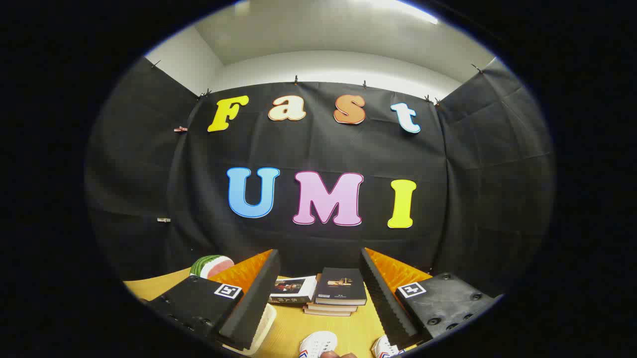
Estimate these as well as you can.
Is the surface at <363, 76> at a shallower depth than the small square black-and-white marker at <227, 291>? No
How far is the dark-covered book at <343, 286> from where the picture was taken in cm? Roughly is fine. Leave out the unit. 48
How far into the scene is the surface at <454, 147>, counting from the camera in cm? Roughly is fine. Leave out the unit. 81
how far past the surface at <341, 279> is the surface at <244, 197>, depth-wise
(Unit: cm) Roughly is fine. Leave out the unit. 32
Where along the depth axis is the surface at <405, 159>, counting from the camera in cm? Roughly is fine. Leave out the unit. 88
